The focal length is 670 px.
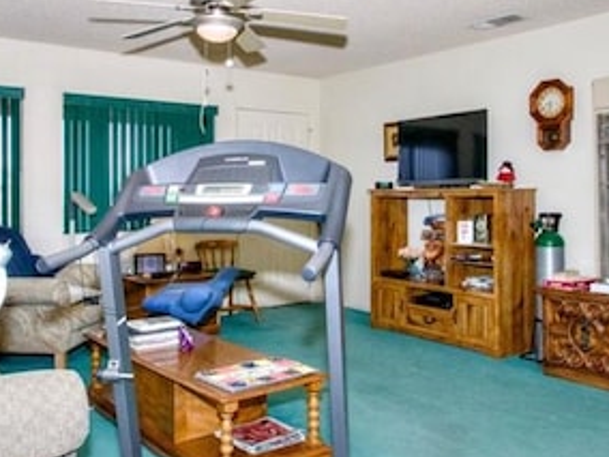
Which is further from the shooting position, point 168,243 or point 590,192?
point 168,243

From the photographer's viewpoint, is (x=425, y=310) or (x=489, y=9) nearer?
(x=489, y=9)

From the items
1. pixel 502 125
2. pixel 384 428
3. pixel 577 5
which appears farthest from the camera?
pixel 502 125

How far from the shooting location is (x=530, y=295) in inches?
193

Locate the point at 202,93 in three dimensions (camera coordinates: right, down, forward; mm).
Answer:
(-950, -1271, 6190)

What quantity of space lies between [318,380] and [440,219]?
295cm

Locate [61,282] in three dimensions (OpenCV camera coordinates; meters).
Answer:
(-1.57, 0.34, 4.37)

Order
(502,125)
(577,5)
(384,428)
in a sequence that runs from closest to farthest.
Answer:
(384,428), (577,5), (502,125)

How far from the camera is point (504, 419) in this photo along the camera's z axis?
3542mm

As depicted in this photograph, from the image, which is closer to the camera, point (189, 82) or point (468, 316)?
point (468, 316)

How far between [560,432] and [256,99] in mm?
4263

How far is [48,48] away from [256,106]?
79.2 inches

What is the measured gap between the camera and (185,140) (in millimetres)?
6111

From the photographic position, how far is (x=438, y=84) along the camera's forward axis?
576cm

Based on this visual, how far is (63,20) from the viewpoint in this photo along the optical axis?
15.1ft

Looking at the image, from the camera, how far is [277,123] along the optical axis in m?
6.71

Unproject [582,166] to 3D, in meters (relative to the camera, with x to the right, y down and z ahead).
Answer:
(1.97, -0.45, 4.74)

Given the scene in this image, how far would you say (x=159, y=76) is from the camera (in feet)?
19.5

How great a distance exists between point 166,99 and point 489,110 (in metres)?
2.82

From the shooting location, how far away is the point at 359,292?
6.72 m

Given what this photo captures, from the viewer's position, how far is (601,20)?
14.9 ft

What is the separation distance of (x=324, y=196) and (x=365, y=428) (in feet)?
6.73

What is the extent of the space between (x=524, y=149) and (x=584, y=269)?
3.27 ft
